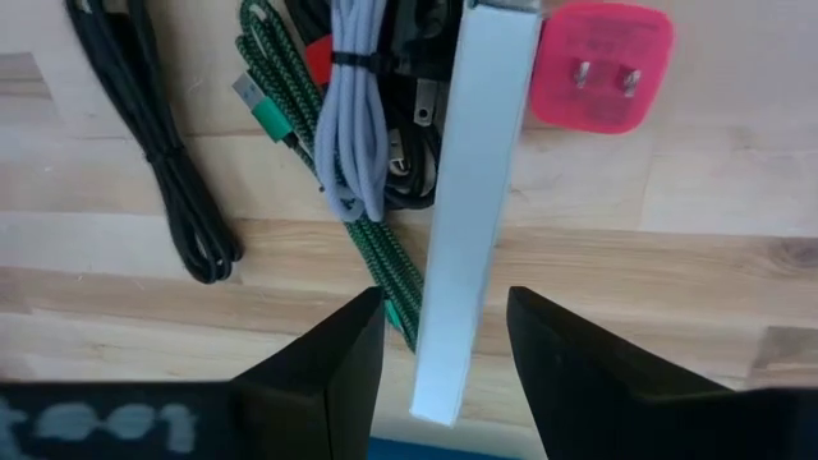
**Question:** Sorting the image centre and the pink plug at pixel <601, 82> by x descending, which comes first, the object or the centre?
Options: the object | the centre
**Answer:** the object

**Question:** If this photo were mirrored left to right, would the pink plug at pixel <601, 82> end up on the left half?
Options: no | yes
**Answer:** yes

